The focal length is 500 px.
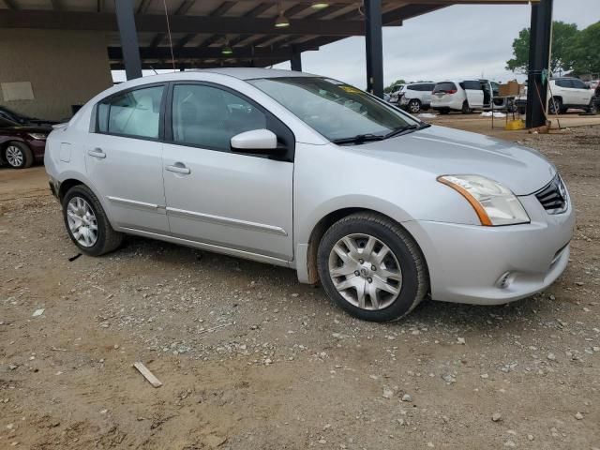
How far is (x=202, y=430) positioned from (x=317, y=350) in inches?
33.6

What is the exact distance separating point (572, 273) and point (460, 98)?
21461 millimetres

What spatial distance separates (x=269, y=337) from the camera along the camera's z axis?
10.0 ft

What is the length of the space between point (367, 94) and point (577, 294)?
7.35ft

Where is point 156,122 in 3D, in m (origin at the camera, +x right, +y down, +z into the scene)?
(-1.11, -0.79, 3.88)

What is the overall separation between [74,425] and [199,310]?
1228mm

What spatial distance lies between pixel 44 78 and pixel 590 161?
1409 centimetres

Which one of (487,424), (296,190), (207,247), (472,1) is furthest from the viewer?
(472,1)

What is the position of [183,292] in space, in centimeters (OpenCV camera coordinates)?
(-87, 51, 375)

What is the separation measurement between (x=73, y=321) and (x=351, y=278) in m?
1.89

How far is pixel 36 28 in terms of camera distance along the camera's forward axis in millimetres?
13562

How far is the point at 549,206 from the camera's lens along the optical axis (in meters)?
2.93

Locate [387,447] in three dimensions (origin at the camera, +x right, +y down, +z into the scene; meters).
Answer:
(0.36, 0.92, 2.08)

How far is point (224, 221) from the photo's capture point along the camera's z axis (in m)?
3.50

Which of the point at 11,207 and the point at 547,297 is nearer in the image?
the point at 547,297

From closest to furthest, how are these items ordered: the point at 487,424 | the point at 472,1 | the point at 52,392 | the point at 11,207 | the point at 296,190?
the point at 487,424 → the point at 52,392 → the point at 296,190 → the point at 11,207 → the point at 472,1

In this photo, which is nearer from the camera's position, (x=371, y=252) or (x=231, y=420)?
(x=231, y=420)

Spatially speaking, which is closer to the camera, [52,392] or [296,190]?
[52,392]

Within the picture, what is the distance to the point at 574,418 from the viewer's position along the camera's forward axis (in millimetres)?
2191

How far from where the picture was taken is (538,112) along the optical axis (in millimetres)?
14031

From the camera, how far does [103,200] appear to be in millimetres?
4254

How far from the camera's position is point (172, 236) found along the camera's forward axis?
3.94m

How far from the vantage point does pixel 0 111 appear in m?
11.0
